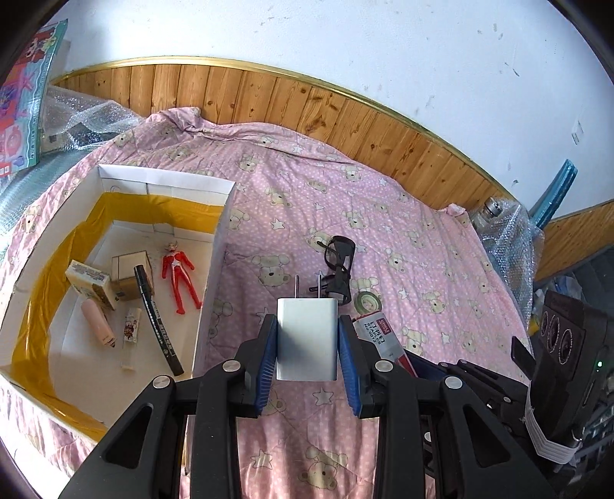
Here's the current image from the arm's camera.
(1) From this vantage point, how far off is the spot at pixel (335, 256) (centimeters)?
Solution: 41.0 cm
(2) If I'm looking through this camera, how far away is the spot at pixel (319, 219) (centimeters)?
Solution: 48.0 cm
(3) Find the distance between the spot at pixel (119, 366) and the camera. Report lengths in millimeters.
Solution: 195 mm
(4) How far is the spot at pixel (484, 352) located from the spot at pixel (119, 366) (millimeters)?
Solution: 676 mm
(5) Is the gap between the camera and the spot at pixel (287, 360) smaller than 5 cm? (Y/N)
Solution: N
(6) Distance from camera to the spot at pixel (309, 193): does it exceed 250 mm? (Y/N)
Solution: Y
